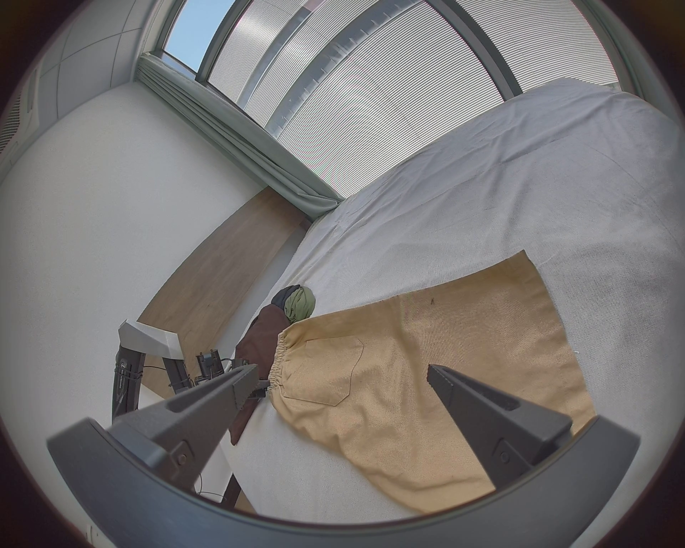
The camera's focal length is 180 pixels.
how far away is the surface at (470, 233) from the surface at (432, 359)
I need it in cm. 21.8
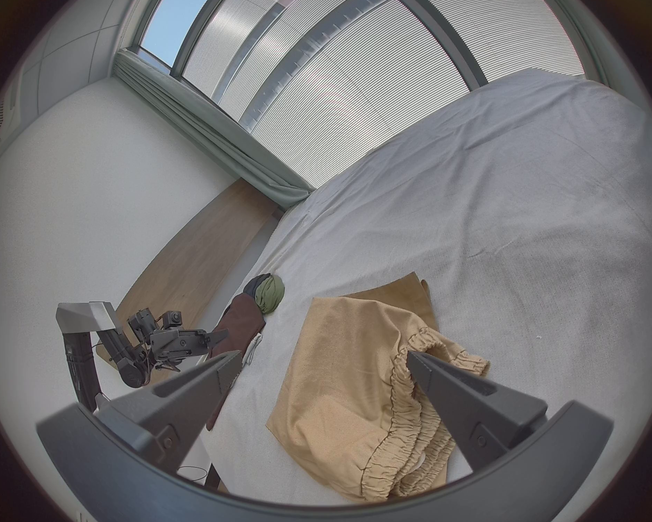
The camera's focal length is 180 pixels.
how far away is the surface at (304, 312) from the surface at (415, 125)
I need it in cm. 99.3
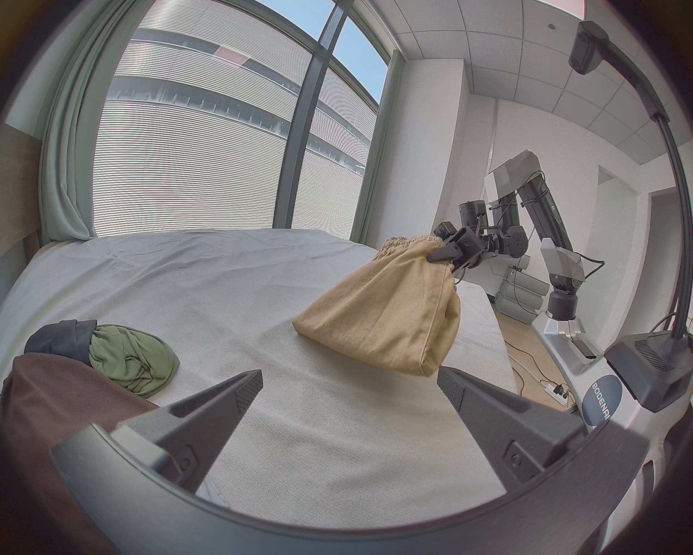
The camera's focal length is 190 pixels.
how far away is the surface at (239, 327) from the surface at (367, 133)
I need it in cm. 228.1
